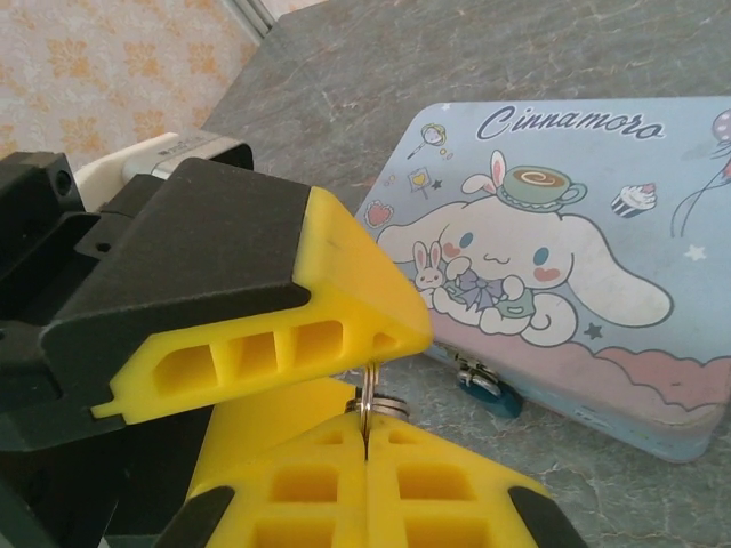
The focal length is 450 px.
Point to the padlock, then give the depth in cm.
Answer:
[488, 385], 19.8 cm

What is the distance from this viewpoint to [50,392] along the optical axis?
6.6cm

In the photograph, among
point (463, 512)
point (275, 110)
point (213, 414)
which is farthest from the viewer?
point (275, 110)

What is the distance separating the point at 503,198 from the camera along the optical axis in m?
0.200

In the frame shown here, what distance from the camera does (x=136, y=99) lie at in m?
0.637

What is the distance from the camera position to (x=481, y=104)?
237 millimetres

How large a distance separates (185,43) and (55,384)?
2.445 ft

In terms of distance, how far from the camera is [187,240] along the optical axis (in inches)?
2.98

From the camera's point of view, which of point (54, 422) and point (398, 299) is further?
point (398, 299)

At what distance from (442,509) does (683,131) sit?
178mm

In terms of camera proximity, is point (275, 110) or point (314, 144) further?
point (275, 110)

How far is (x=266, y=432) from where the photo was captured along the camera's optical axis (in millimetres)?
121

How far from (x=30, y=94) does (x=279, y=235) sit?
65.4 cm

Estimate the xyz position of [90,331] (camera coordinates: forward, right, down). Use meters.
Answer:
(0.062, -0.039, 0.009)

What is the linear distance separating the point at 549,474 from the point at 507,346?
0.269 ft

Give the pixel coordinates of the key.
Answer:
[374,402]

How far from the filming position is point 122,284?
66 millimetres

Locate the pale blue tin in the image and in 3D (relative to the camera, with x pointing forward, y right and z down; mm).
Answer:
(571, 171), at (188, 85, -42)

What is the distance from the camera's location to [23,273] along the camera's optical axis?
0.079m

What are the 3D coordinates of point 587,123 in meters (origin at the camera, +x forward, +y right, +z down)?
(0.195, 0.096, -0.064)
